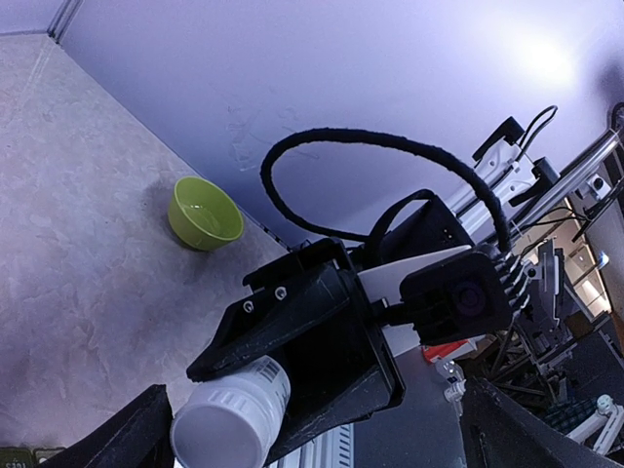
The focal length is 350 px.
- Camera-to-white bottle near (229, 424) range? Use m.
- approximately 0.082 metres
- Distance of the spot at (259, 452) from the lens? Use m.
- approximately 0.081 metres
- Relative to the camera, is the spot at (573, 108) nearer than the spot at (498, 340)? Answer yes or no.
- yes
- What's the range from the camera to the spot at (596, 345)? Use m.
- approximately 2.477 metres
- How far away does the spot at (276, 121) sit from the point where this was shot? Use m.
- approximately 0.615 metres
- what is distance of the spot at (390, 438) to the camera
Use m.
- approximately 0.464 metres
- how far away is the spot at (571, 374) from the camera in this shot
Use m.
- approximately 2.549 metres
